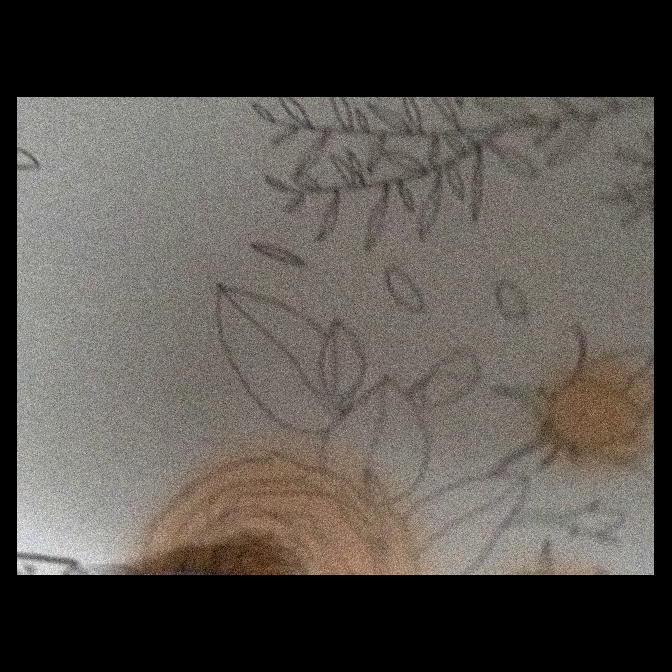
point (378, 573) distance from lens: 13.6 cm
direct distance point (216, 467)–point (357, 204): 4.3 cm
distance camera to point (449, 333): 13.4 cm
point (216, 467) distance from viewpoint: 13.1 cm
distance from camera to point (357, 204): 13.0 cm
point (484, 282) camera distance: 13.4 cm
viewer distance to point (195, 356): 12.9 cm
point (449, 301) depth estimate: 13.4 cm
